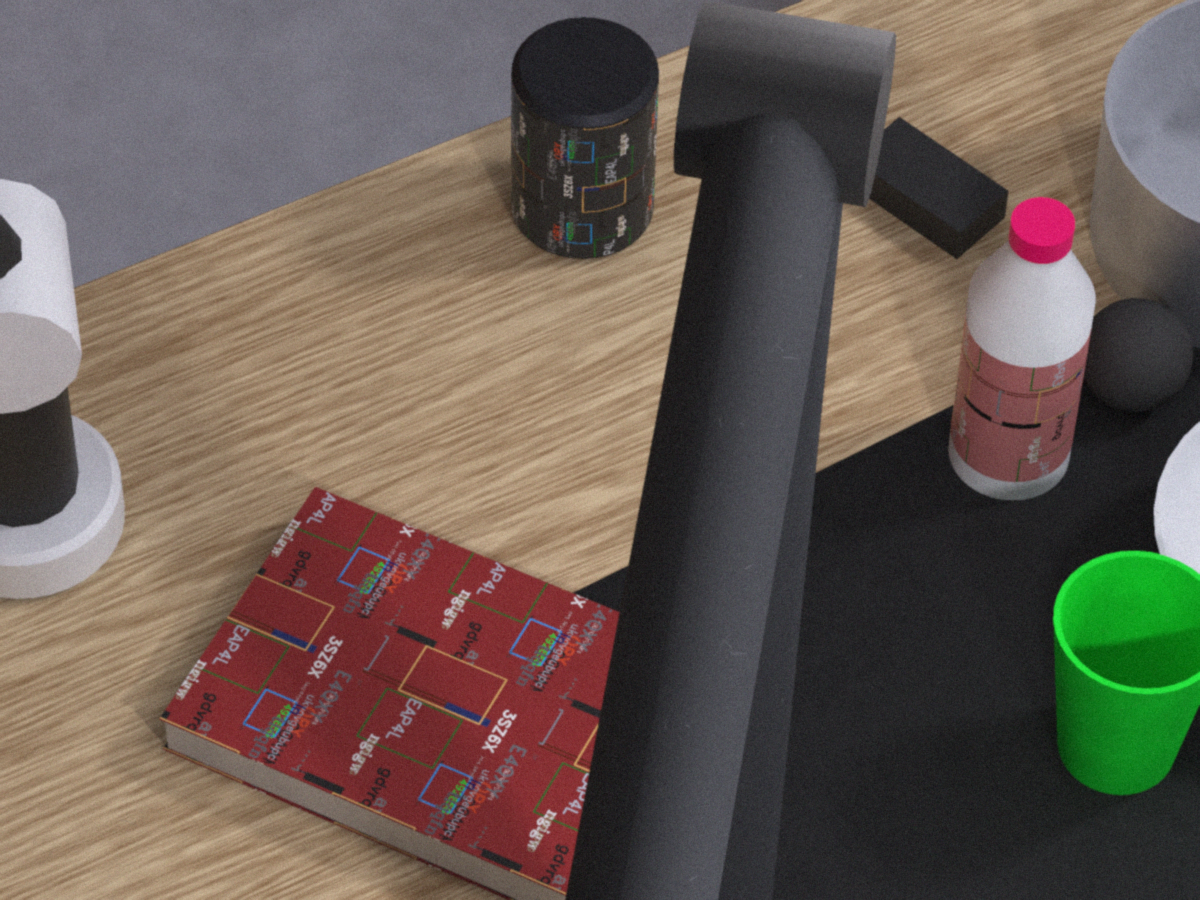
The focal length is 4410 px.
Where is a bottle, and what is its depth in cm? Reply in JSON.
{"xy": [1022, 358], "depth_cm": 209.0}
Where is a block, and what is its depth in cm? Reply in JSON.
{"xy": [935, 190], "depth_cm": 227.3}
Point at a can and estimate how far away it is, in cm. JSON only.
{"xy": [583, 137], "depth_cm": 218.9}
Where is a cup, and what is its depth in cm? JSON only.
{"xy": [1129, 645], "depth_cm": 207.8}
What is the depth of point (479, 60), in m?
3.471
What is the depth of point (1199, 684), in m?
1.999
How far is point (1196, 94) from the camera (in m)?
2.313
